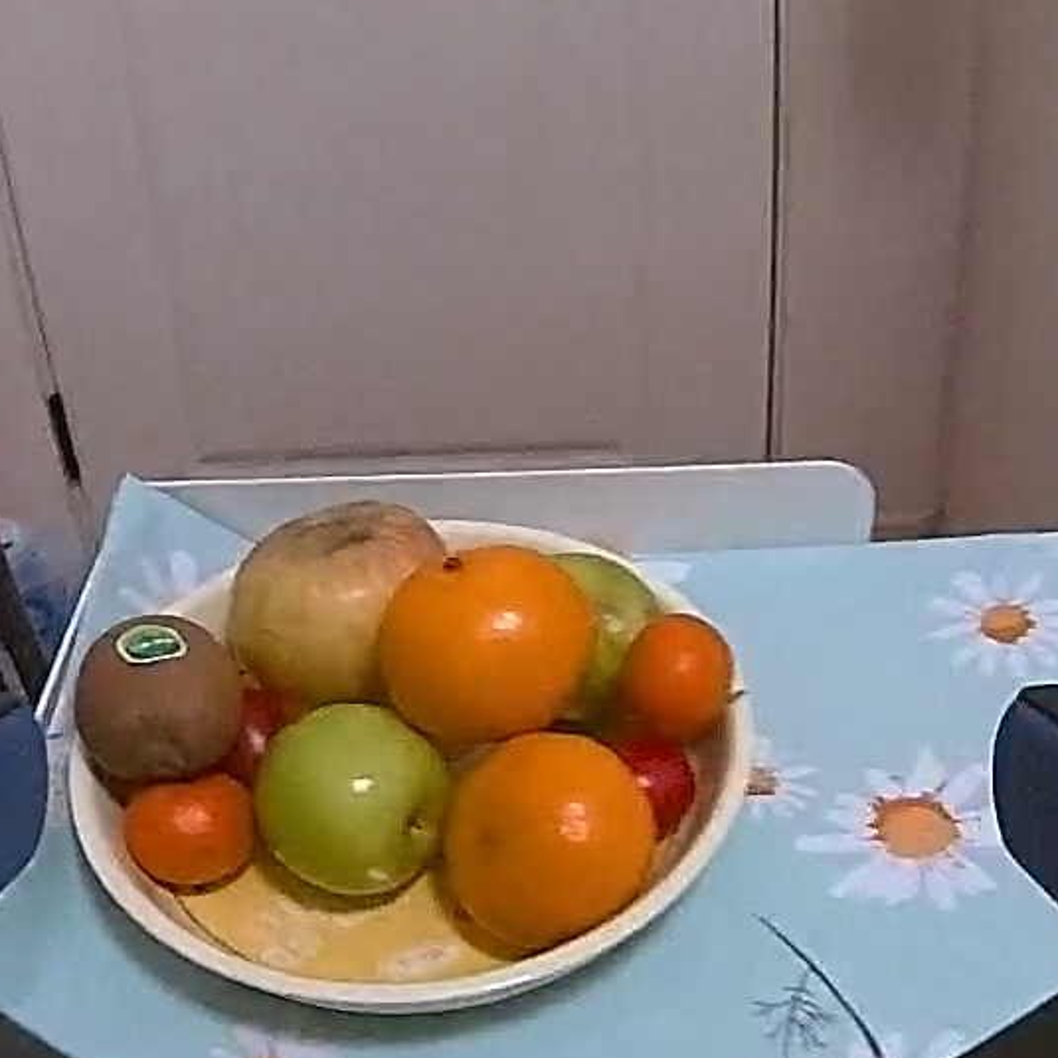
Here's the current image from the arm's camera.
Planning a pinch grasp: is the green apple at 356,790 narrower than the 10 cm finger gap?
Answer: Yes.
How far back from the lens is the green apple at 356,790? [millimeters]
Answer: 385
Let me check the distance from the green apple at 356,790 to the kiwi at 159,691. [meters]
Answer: 0.064
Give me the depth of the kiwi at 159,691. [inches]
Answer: 15.8
